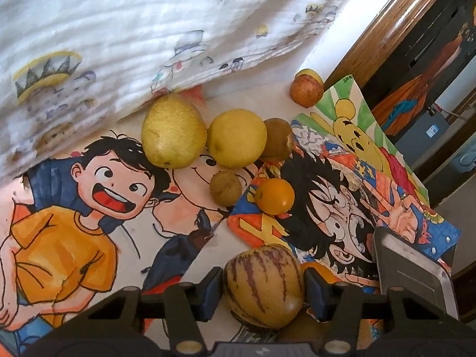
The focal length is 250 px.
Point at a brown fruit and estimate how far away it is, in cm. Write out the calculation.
Location: (277, 138)
Edges: (274, 162), (280, 118)
Span in pixels = sqrt((280 - 274)**2 + (162 - 118)**2) = 44 px
True span ~ 4.9 cm
Depth = focal length * true span / span in pixels = 250 * 4.9 / 44 = 27.8 cm
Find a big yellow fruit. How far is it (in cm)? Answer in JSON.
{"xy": [174, 131], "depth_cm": 17.3}
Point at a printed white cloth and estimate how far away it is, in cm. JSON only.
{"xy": [125, 44], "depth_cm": 10.0}
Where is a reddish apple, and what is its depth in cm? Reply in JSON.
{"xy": [306, 90], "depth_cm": 42.4}
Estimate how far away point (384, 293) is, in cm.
23.1
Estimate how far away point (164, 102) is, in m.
0.172
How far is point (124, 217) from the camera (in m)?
0.157
